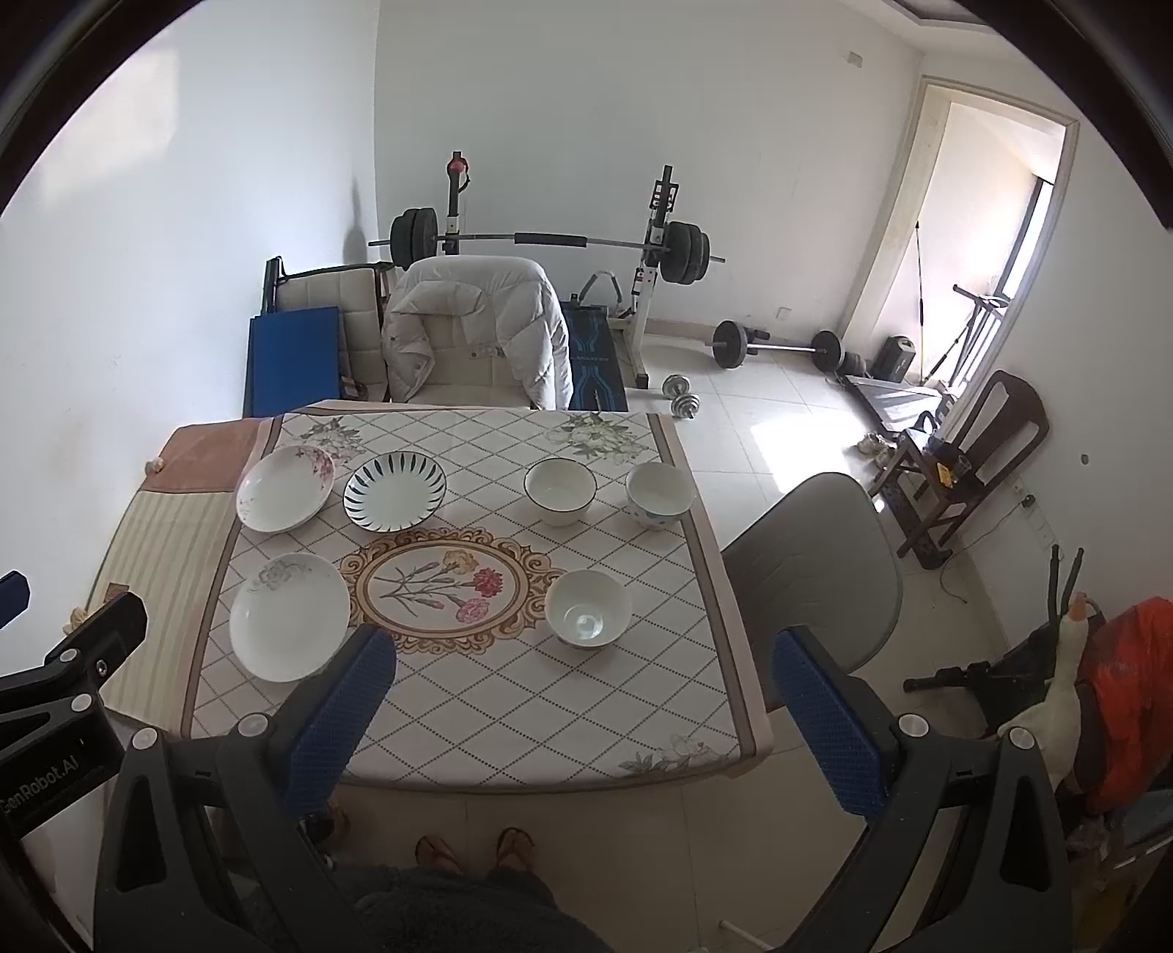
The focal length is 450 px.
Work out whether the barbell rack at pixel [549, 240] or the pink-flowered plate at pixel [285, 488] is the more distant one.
the barbell rack
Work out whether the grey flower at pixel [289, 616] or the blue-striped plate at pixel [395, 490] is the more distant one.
the blue-striped plate
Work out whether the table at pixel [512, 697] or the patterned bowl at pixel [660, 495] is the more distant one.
the patterned bowl
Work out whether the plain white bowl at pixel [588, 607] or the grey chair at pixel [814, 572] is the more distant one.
the grey chair
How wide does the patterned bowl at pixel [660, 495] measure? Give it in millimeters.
116 millimeters
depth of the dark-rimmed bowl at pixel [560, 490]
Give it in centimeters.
75.6 centimeters
